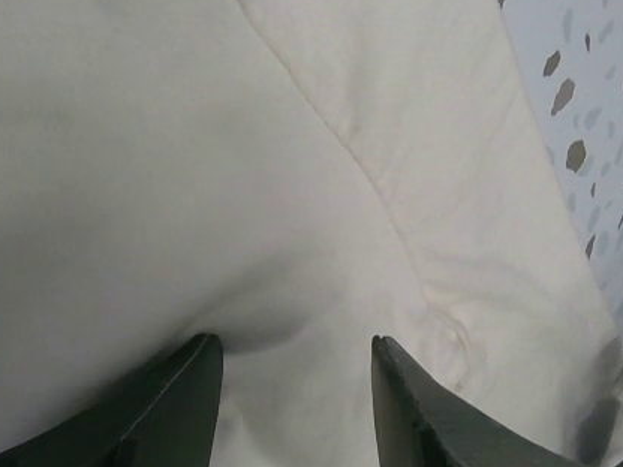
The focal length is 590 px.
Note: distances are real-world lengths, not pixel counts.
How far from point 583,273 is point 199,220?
0.253 metres

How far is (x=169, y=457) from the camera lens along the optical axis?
0.097 metres

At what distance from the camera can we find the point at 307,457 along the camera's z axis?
0.182m

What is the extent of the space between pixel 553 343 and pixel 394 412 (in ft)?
0.785

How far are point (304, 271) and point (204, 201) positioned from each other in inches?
1.53

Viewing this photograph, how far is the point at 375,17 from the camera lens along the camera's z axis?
0.530ft

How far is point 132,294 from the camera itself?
0.428ft

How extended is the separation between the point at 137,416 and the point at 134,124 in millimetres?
61

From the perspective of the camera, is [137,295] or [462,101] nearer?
[137,295]

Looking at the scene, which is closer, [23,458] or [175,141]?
[23,458]

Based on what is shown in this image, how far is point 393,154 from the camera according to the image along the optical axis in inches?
7.08

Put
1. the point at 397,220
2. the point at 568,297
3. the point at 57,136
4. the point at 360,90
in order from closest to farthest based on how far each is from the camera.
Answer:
the point at 57,136, the point at 360,90, the point at 397,220, the point at 568,297

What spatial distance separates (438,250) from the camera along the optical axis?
0.210 metres

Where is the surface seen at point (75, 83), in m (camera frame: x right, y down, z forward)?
(-0.045, -0.029, 0.113)

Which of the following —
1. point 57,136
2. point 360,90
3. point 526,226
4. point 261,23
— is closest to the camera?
point 57,136

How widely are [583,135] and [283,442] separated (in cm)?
20.5

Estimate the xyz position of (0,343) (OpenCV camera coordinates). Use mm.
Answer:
(-61, 22, 114)

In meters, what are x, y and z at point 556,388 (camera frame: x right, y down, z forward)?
(0.142, 0.090, 0.331)

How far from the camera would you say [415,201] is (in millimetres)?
193

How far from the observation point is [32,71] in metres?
0.107

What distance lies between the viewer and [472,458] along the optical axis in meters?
0.071

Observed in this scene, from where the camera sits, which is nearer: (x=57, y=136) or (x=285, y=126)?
(x=57, y=136)

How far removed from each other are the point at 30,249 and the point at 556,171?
0.229 metres
